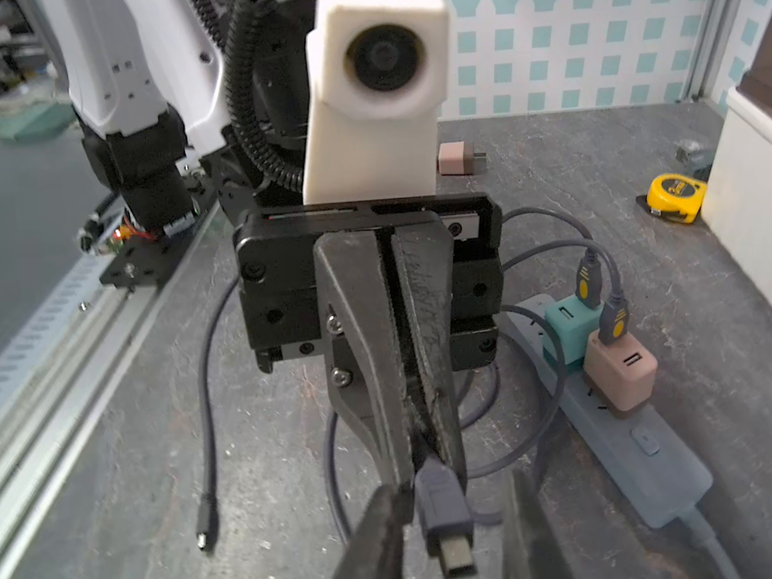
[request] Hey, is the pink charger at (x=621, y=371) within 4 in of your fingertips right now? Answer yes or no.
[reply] no
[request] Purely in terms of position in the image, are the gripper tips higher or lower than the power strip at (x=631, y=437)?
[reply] lower
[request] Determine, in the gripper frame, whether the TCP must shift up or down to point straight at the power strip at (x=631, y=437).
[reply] down
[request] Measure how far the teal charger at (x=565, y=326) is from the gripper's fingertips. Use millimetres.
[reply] 228 mm
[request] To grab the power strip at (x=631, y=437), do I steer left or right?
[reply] right
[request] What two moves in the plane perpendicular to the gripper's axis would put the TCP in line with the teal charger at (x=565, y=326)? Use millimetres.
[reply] right by 81 mm and down by 85 mm
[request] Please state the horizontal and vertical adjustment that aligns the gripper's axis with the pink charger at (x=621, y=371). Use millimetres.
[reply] right by 108 mm and down by 92 mm
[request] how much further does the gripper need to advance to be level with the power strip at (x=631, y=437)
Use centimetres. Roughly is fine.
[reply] 15 cm
